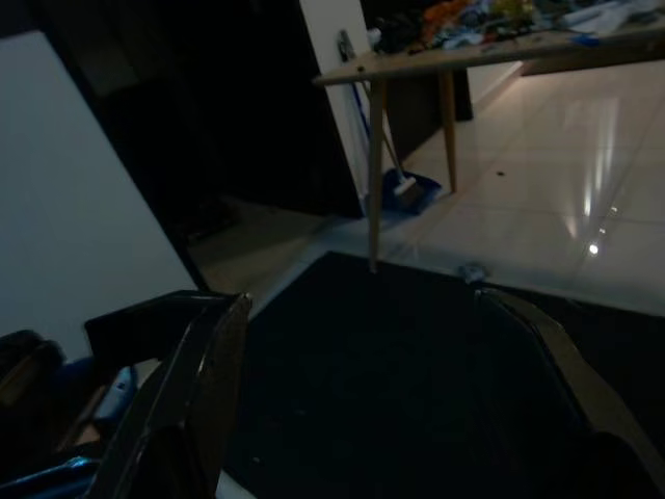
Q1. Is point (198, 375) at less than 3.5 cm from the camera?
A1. nope

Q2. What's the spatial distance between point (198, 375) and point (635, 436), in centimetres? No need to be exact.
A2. 7

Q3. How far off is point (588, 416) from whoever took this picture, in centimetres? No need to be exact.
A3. 7

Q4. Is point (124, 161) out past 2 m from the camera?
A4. nope

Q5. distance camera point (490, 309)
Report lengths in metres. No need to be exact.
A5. 0.10

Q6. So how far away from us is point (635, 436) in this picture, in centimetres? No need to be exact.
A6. 7

